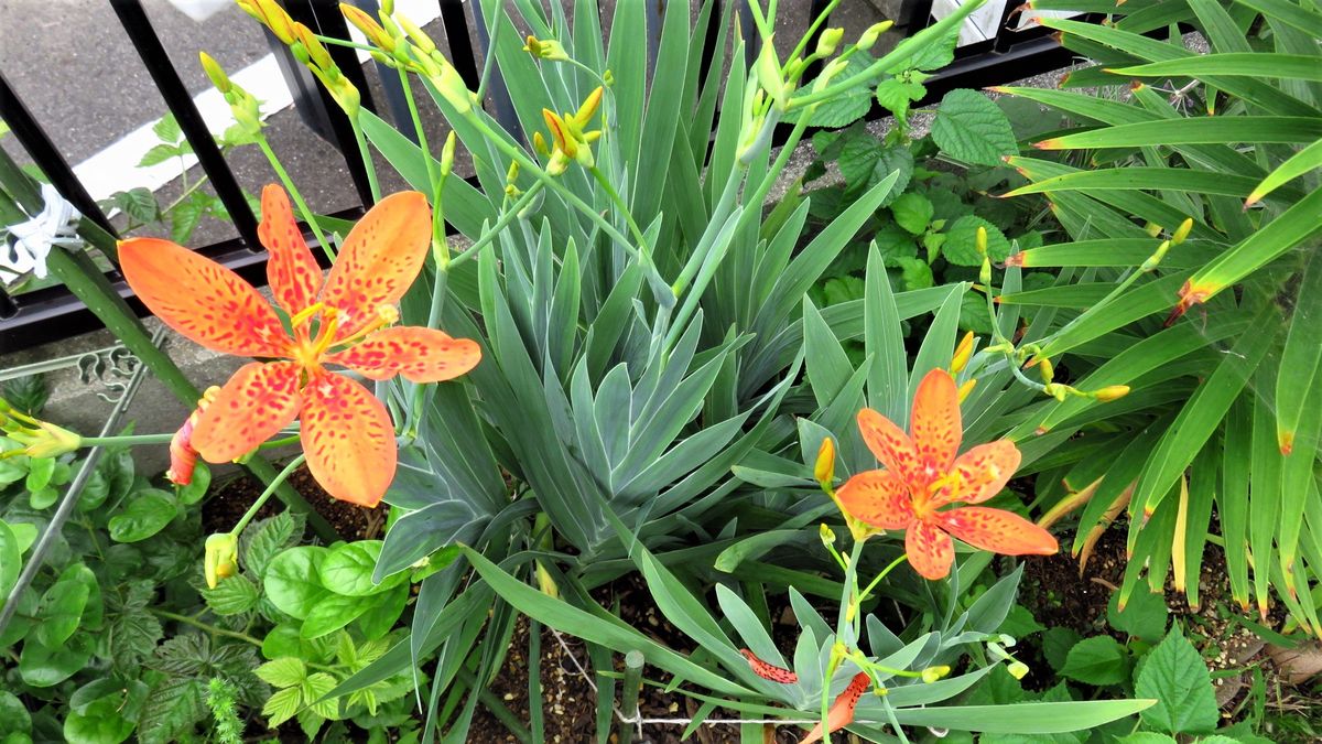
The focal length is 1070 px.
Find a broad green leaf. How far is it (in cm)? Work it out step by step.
Location: (1177, 687)
Endpoints: (1166, 636), (1190, 732)
Span in pixels = √((1190 − 1166)² + (732 − 636)²) = 99 px
Real span ≈ 2.7 cm
Depth = focal length × real span / span in pixels = 1070 × 2.7 / 99 = 29.2 cm
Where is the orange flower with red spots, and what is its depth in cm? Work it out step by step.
Location: (310, 340)
Endpoints: (119, 246), (455, 376)
Span in pixels = √((455 − 119)² + (376 − 246)²) = 360 px
Real span ≈ 5.7 cm
Depth = focal length × real span / span in pixels = 1070 × 5.7 / 360 = 16.9 cm
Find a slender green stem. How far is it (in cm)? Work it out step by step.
Location: (551, 183)
Endpoints: (468, 116), (640, 257)
Span in pixels = √((640 − 468)² + (257 − 116)²) = 222 px
Real span ≈ 3.5 cm
Depth = focal length × real span / span in pixels = 1070 × 3.5 / 222 = 16.9 cm
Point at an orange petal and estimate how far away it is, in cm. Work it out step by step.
Location: (201, 298)
Endpoints: (119, 248), (284, 349)
Span in pixels = √((284 − 119)² + (349 − 248)²) = 193 px
Real span ≈ 3.0 cm
Depth = focal length × real span / span in pixels = 1070 × 3.0 / 193 = 16.6 cm
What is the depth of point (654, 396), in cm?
24.7
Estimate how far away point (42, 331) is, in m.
0.368
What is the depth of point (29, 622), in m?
0.279
